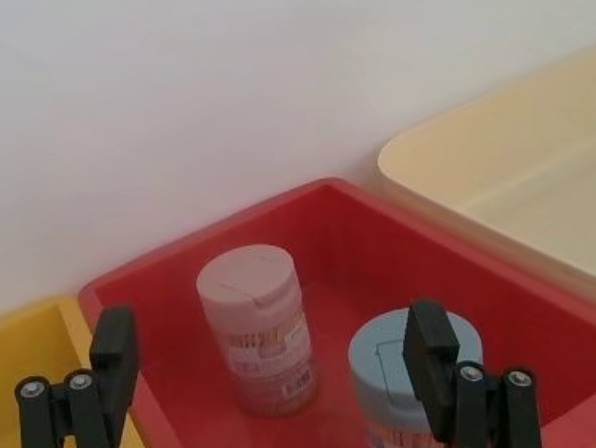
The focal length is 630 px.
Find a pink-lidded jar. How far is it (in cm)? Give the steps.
Location: (249, 290)
Edge pixels: (239, 249), (280, 415)
Size in the image = √((280 - 239)² + (415 - 249)²) = 171 px
Real size ≈ 8.8 cm
Depth = focal length · real size / size in the image = 630 · 8.8 / 171 = 32.4 cm
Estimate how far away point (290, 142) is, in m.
0.406
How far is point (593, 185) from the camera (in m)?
0.445
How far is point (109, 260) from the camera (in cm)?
38.5
